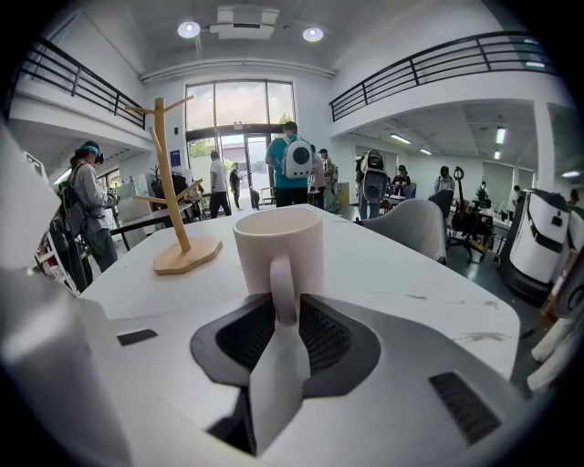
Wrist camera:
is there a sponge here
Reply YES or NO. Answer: NO
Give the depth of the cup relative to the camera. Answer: 0.3 feet, roughly.
